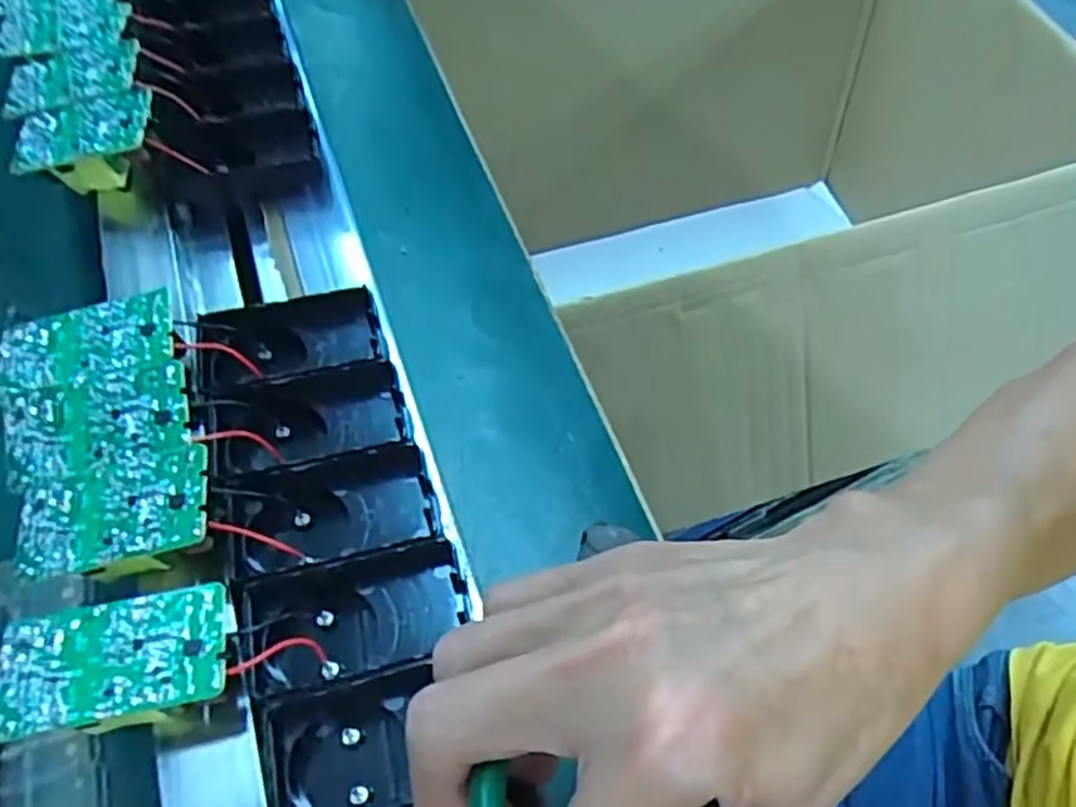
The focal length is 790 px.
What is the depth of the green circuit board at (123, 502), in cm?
26.0
